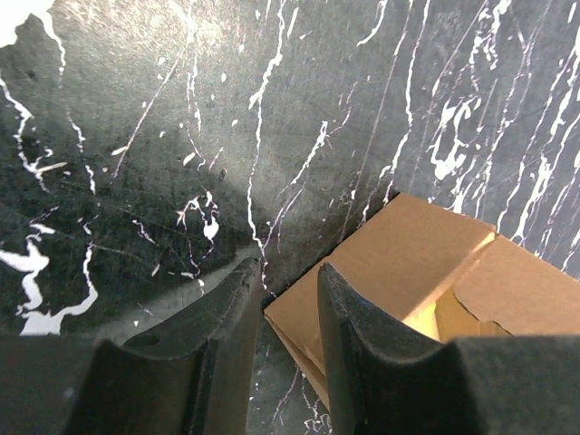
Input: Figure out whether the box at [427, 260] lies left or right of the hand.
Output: Should be right.
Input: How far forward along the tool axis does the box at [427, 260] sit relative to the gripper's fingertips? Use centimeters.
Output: The box at [427, 260] is 0.9 centimeters ahead.
